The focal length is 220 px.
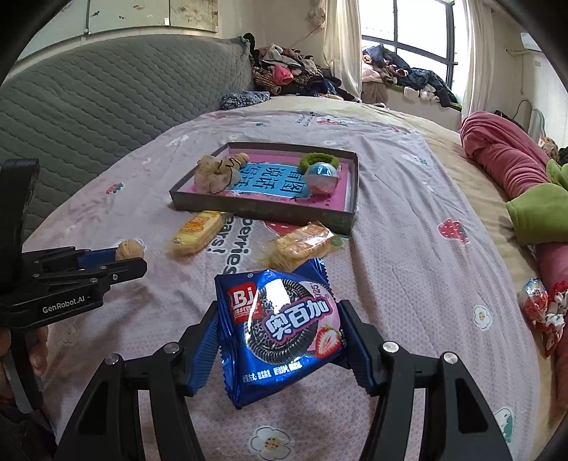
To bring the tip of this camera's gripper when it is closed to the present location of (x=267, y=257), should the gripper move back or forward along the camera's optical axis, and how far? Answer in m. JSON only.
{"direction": "forward", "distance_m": 0.121}

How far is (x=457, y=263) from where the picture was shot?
0.23 meters

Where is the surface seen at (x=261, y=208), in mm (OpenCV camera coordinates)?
(-28, -56, 302)

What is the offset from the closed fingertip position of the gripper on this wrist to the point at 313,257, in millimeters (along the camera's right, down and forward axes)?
(33, -27, 104)

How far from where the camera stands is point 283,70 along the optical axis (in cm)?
136.2

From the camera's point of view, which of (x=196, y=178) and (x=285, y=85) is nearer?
(x=196, y=178)

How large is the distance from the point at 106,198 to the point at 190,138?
1.163 ft

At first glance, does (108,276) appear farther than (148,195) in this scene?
No

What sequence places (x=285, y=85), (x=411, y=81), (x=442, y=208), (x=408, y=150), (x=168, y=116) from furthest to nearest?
1. (x=411, y=81)
2. (x=285, y=85)
3. (x=168, y=116)
4. (x=408, y=150)
5. (x=442, y=208)

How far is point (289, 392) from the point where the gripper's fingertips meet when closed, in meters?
0.08

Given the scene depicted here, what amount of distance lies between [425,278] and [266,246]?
0.20 metres

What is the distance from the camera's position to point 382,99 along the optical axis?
1948mm

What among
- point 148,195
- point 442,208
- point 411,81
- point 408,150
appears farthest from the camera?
point 411,81

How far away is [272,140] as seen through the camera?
1.679 feet

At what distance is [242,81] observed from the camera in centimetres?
126.2

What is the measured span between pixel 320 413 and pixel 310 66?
228.4 centimetres

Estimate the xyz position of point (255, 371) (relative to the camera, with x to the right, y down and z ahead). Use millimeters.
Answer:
(-11, 50, 78)

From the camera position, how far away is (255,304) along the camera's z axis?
97 millimetres

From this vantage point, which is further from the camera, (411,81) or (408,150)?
(411,81)

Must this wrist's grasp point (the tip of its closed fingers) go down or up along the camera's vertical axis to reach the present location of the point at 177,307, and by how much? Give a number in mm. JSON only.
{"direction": "down", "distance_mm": 25}

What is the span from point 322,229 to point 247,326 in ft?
0.62

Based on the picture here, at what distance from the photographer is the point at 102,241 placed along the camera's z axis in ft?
0.93

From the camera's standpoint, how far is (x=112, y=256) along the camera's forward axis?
0.17 m

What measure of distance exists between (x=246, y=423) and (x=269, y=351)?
0.328 feet

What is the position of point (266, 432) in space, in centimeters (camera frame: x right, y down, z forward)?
(-1.1, 13.9, 12.0)

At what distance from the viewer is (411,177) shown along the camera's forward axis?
0.40 m

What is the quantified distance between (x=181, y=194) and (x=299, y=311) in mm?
312
